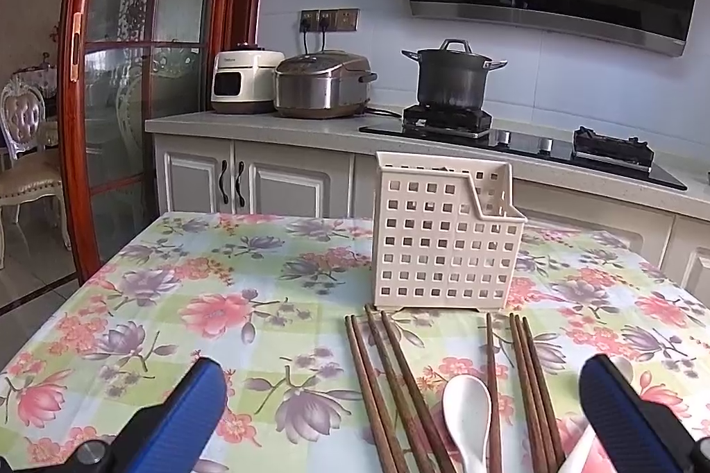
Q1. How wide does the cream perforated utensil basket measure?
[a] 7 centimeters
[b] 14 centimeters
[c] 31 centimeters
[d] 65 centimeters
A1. b

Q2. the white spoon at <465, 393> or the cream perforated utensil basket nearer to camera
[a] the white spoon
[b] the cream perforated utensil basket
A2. a

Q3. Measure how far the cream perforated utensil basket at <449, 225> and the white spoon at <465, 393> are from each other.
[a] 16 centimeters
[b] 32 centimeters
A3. a

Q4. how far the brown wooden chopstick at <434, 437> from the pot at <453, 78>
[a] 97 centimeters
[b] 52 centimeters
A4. a

